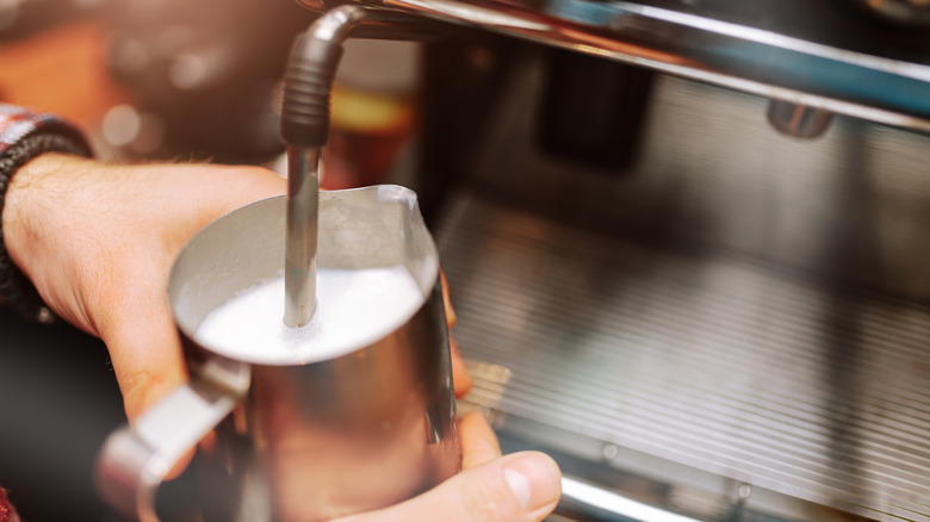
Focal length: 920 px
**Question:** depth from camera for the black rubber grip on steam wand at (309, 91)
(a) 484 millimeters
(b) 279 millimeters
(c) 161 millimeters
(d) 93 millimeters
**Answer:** b

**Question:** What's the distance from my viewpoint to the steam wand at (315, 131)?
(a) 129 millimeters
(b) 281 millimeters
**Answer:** b

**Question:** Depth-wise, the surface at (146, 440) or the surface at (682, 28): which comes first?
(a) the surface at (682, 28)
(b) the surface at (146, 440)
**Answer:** b

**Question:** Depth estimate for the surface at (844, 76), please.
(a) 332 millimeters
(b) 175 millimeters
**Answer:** a

